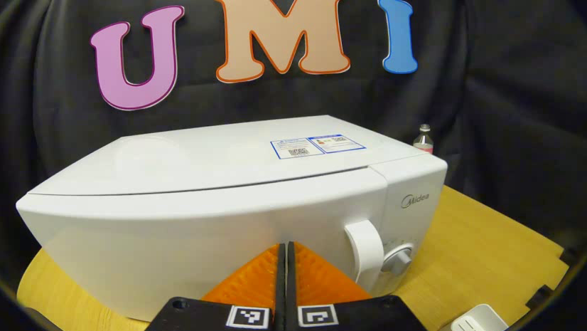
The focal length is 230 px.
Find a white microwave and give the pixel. x=224, y=206
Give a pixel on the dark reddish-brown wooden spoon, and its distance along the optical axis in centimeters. no dark reddish-brown wooden spoon in view
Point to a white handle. x=364, y=246
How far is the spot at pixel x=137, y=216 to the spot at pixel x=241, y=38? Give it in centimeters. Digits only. 48.3
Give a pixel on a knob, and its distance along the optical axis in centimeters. x=397, y=260, 17.4 centimeters
